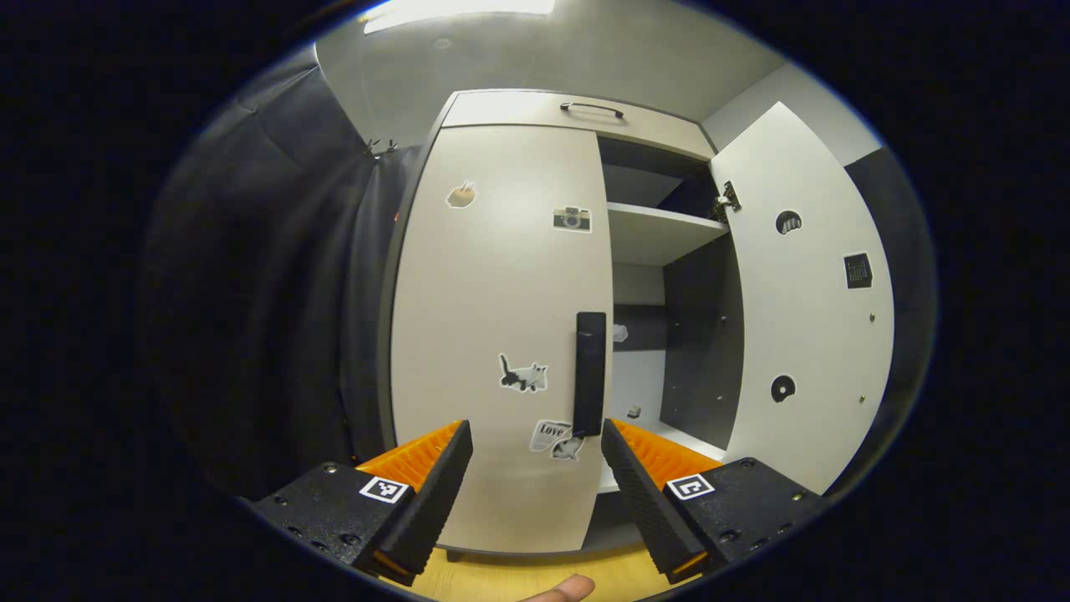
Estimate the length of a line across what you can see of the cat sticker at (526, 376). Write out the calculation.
Physical span ≈ 5.1 cm
Edge pixels: (500, 370), (547, 382)
Span in pixels = √((547 − 500)² + (382 − 370)²) = 49 px
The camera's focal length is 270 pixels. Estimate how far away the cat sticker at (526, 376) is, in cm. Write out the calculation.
Distance from the camera = focal length × physical span ÷ span in pixels = 270 × 5.1 ÷ 49 = 28.1 cm
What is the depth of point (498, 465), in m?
0.255
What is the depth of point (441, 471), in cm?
8.5
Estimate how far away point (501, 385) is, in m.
0.267
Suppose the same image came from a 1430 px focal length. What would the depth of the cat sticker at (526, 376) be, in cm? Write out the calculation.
Distance from the camera = focal length × physical span ÷ span in pixels = 1430 × 5.1 ÷ 49 = 148.8 cm
